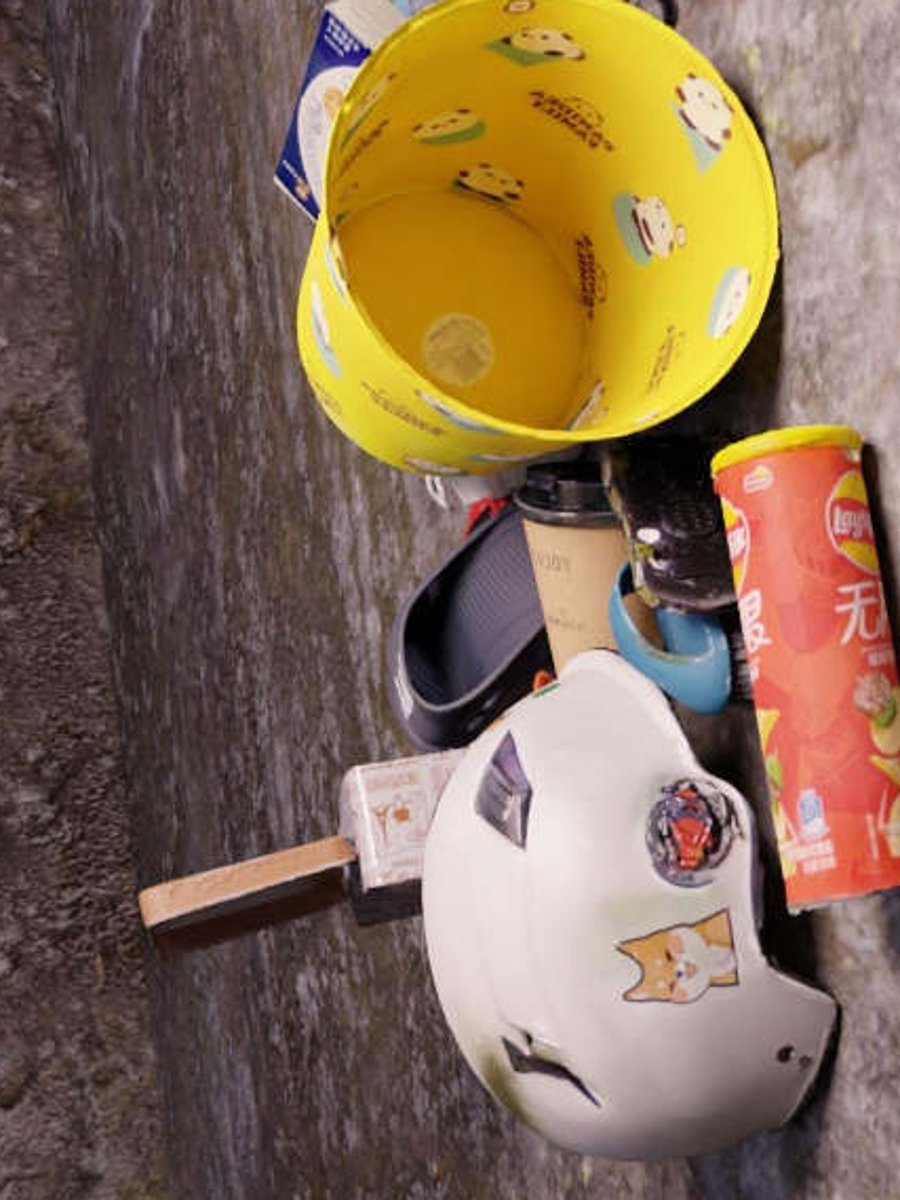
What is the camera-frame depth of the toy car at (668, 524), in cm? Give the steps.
Edge pixels: (655, 435), (682, 612)
Physical span across the view ≈ 9.2 cm
Span in the image = √((682 - 655)² + (612 - 435)²) = 179 px
Focal length ≈ 1930 px
Depth = focal length × physical span / span in the image = 1930 × 9.2 / 179 = 99.2 cm
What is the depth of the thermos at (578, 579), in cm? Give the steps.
Edge pixels: (556, 462), (600, 649)
Physical span across the view ≈ 11.0 cm
Span in the image = √((600 - 556)² + (649 - 462)²) = 192 px
Depth = focal length × physical span / span in the image = 1930 × 11.0 / 192 = 110.6 cm
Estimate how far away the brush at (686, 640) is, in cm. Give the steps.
Edge pixels: (608, 611), (748, 680)
Physical span across the view ≈ 8.1 cm
Span in the image = √((748 - 608)² + (680 - 611)²) = 156 px
Depth = focal length × physical span / span in the image = 1930 × 8.1 / 156 = 100.2 cm
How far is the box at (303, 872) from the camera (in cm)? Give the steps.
Edge pixels: (154, 946), (462, 751)
Physical span across the view ≈ 23.4 cm
Span in the image = √((462 - 154)² + (946 - 751)²) = 365 px
Depth = focal length × physical span / span in the image = 1930 × 23.4 / 365 = 123.7 cm
